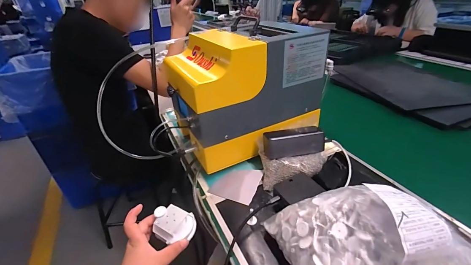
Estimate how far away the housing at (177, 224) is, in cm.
41.5
